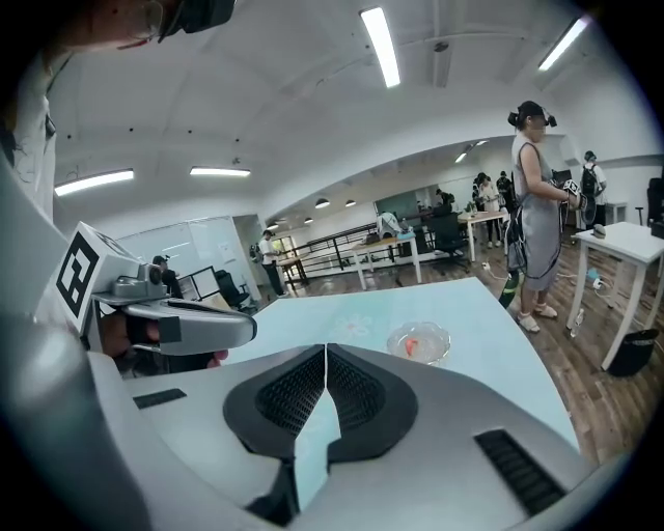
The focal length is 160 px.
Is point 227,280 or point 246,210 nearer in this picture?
point 227,280

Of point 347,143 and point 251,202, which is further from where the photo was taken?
point 251,202

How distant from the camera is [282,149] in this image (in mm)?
3207

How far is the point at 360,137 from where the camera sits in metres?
2.575

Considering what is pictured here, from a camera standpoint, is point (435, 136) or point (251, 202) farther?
point (251, 202)

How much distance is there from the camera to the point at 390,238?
228.8cm

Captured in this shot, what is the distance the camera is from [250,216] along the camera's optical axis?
3952mm

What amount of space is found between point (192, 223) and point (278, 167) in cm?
240.1

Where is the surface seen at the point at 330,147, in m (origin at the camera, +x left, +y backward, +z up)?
(0.018, -2.859, 2.504)

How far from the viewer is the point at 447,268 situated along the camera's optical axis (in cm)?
220.2

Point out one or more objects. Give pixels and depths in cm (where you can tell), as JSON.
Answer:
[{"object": "clear glass plate", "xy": [437, 334]}, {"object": "shrimp", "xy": [413, 345], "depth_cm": 35.5}]

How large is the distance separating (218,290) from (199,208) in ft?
6.786

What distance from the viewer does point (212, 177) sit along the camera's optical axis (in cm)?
290.0

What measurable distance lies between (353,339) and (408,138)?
3.442 m

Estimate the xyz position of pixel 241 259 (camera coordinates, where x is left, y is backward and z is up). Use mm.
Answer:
(2172, -3491, 159)

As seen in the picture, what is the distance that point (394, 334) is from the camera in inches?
15.79

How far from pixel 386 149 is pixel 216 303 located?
13.273 ft

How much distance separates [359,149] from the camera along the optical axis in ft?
8.820
